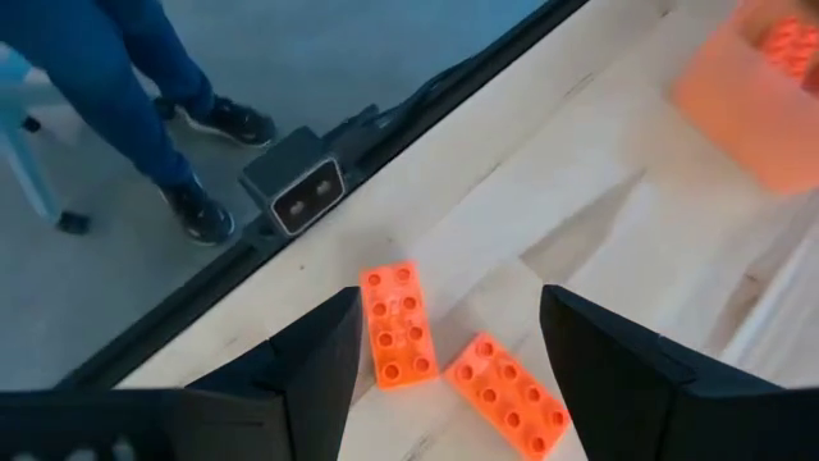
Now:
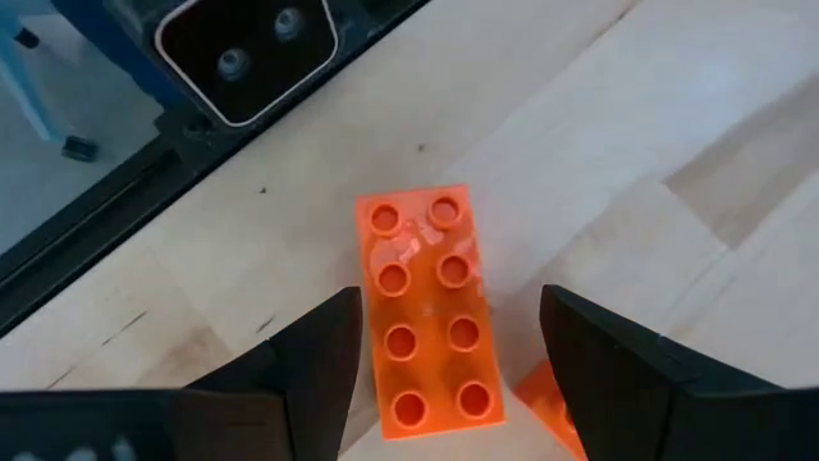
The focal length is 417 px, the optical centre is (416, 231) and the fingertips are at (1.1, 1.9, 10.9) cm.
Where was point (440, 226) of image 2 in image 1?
[401, 282]
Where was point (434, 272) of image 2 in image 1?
[400, 306]
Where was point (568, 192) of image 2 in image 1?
[467, 264]
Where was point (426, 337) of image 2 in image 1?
[398, 336]
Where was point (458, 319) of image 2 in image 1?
[413, 327]
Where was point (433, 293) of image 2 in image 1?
[399, 316]
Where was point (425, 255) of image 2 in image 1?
[395, 298]
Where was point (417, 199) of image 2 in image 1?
[389, 270]
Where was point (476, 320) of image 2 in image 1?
[421, 327]
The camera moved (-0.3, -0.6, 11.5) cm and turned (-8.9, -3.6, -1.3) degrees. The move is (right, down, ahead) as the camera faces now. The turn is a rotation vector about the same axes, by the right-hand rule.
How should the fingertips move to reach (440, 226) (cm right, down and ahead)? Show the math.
Match in image 1: (401, 282)
Lens distortion: small, but there's too little parallax to triangulate reliably
Depth by eye ≈ 10.9 cm
Right of the camera = (x - centre x) × depth / focal length = (440 - 416) × 10.9 / 417 = 0.6 cm
Down from the camera = (y - centre y) × depth / focal length = (226 - 231) × 10.9 / 417 = -0.1 cm
Offset = (right, down, depth) - fingertips = (0.6, -0.1, 10.9) - (1.1, 1.9, 10.9) = (-0.5, -2.0, 0.0) cm
Between the fingers? no
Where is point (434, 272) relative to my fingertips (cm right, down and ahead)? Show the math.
Match in image 1: (400, 306)
Lens distortion: small
Without the rotation = (400, 306) rotated by (8.9, 3.6, 1.3) degrees = (425, 240)
Parallax in y = 240 - 272 = -32 px
Pixels from centre = 240 - 231 = 9 px
Depth = (focal length × move down - pixels from centre × move ahead) / parallax = (417 × (-0.6) - 9 × 11.5) / (-32) = (-250.2 - 103.5) / (-32) = -353.7 / (-32) = 11.1 cm
Right of the camera = (x - centre x) × depth / focal length = (434 - 416) × 11.1 / 417 = 0.5 cm
Down from the camera = (y - centre y) × depth / focal length = (272 - 231) × 11.1 / 417 = 1.1 cm
Offset = (right, down, depth) - fingertips = (0.5, 1.1, 11.1) - (1.1, 1.9, 10.9) = (-0.6, -0.8, 0.2) cm
Between the fingers? yes
